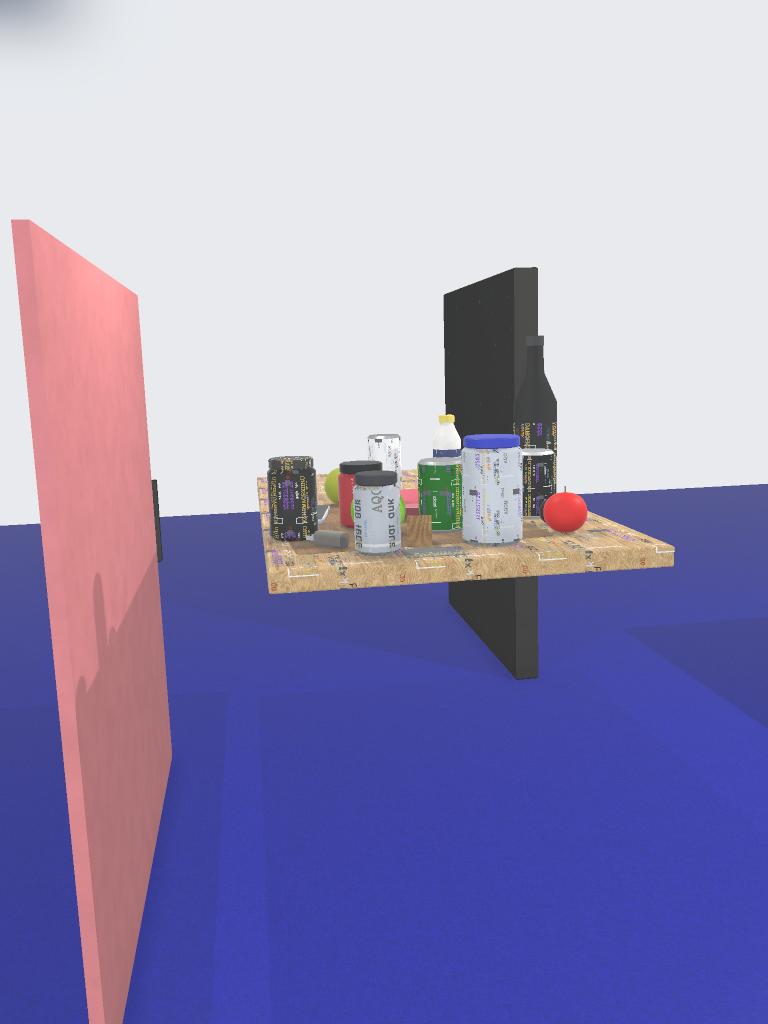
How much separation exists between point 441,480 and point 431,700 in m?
1.327

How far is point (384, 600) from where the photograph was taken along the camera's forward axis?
358.9 centimetres

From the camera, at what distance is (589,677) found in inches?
104.32

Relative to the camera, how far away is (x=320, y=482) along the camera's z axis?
1.971 metres

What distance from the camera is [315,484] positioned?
1.314 meters

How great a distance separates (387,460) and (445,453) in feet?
0.382

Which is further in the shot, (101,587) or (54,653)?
(101,587)

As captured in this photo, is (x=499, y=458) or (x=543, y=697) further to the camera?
(x=543, y=697)

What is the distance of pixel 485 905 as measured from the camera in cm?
155.2

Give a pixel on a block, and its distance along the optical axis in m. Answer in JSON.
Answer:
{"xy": [419, 530], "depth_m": 1.242}

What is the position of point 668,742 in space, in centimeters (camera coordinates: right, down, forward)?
(71.8, 58.1, 218.6)

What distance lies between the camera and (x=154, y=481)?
14.373 ft

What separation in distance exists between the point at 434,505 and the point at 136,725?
28.70 inches

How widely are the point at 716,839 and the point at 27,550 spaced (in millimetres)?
4113

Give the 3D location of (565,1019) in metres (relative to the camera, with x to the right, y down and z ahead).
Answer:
(0.268, 0.748, 1.278)

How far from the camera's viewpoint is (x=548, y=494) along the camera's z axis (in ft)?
4.696

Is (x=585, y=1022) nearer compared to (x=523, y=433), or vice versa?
(x=585, y=1022)

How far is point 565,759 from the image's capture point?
2.110 metres
